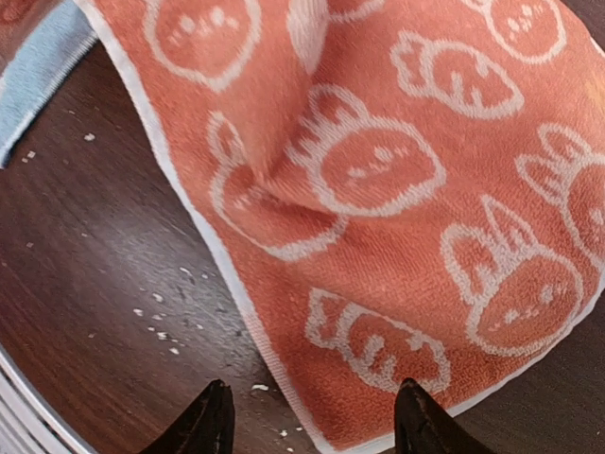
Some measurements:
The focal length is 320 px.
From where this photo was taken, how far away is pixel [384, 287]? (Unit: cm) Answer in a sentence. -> It's about 10.2 cm away.
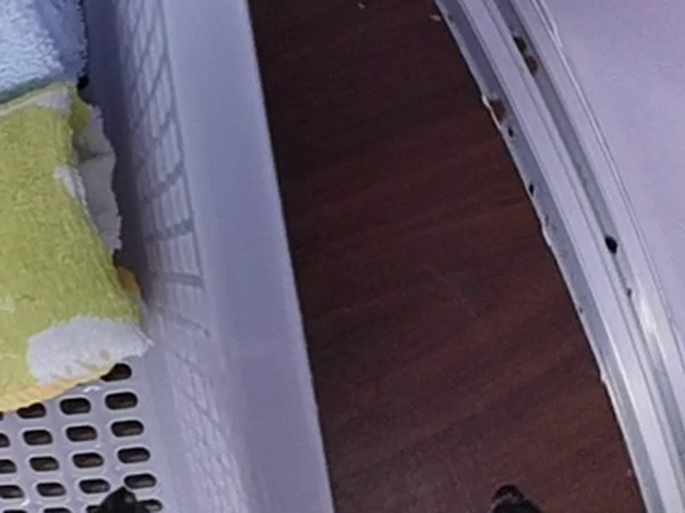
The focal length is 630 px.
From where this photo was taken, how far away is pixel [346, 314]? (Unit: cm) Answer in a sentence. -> It's about 20.8 cm away.
